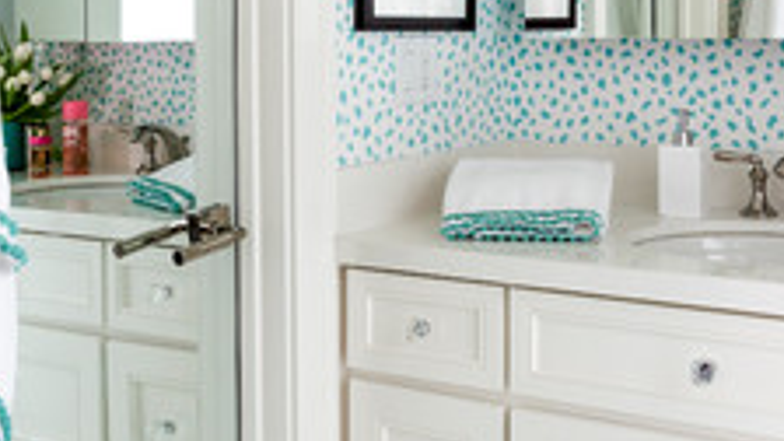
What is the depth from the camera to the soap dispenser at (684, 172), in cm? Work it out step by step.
Edges: (683, 109), (681, 222)
Real size across the view ≈ 20.7 cm
Size in the image = √((683 − 681)² + (222 − 109)²) = 113 px
Focal length ≈ 1280 px
Depth = focal length × real size / size in the image = 1280 × 20.7 / 113 = 234.5 cm
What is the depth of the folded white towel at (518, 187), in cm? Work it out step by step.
Edges: (446, 184), (613, 191)
Real size across the view ≈ 28.2 cm
Size in the image = √((613 − 446)² + (191 − 184)²) = 167 px
Depth = focal length × real size / size in the image = 1280 × 28.2 / 167 = 216.1 cm
